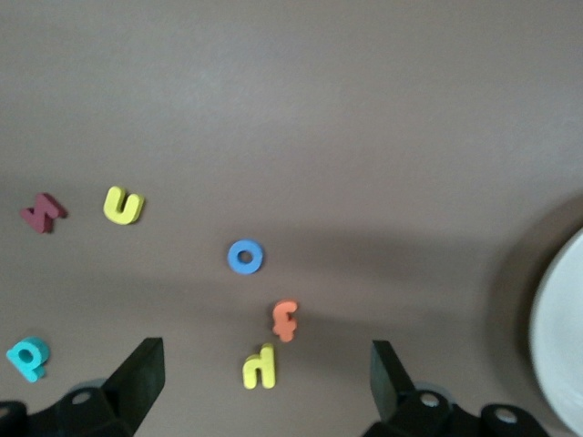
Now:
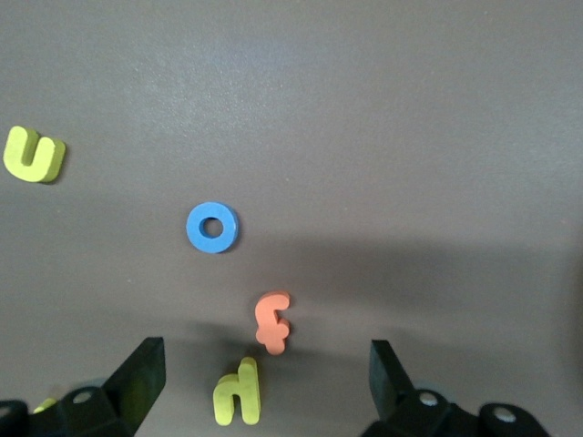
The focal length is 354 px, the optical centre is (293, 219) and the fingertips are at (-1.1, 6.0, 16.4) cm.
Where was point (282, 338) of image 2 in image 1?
[292, 330]
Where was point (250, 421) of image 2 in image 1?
[268, 385]
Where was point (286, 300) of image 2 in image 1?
[294, 306]
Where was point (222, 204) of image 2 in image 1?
[253, 241]
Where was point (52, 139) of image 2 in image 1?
[137, 195]
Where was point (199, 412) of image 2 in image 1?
[232, 381]
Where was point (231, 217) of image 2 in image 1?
[259, 250]
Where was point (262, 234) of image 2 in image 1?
[280, 260]
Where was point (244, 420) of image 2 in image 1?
[264, 385]
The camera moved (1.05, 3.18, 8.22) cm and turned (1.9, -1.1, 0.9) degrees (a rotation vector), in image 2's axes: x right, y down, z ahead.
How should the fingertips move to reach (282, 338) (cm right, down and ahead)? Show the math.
Same point in image 1: (292, 330)
Lens distortion: small, but the point shifts too little to triangulate reliably
Depth ~ 17.7 cm
Right of the camera = (x - centre x) * depth / focal length = (282 - 293) * 17.7 / 354 = -0.5 cm
Down from the camera = (y - centre y) * depth / focal length = (338 - 219) * 17.7 / 354 = 5.9 cm
From the fingertips = (right, down, depth) - fingertips = (-0.5, 5.9, 17.7) - (-1.1, 6.0, 16.4) = (0.6, -0.1, 1.3) cm
Between the fingers? maybe
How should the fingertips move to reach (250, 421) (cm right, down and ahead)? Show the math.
Same point in image 1: (268, 385)
Lens distortion: small
Without the rotation = (268, 385) rotated by (-1.9, 1.1, -0.9) degrees = (277, 400)
Parallax in x = 277 - 250 = 27 px
Pixels from centre = 277 - 293 = -16 px
Depth = (focal length * move right - pixels from centre * move ahead) / parallax = (354 * 1.05 - (-16) * 8.22) / 27 = (371.7 - (-131.52)) / 27 = 503.22 / 27 = 18.6 cm
Right of the camera = (x - centre x) * depth / focal length = (250 - 293) * 18.6 / 354 = -2.3 cm
Down from the camera = (y - centre y) * depth / focal length = (421 - 219) * 18.6 / 354 = 10.6 cm
From the fingertips = (right, down, depth) - fingertips = (-2.3, 10.6, 18.6) - (-1.1, 6.0, 16.4) = (-1.2, 4.6, 2.2) cm
Between the fingers? no
